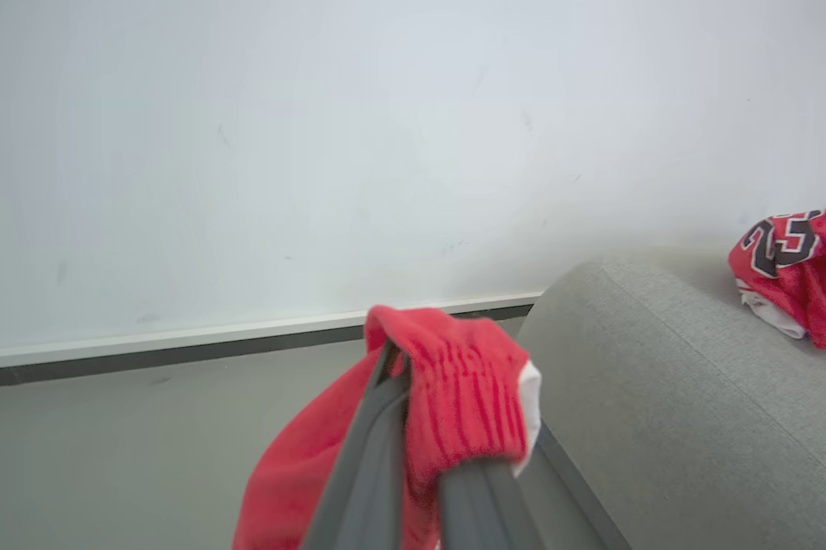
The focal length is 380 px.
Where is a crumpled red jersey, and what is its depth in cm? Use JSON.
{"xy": [812, 280], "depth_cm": 37.2}
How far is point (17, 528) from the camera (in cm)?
40.3
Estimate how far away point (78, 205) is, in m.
0.425
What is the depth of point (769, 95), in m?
0.750
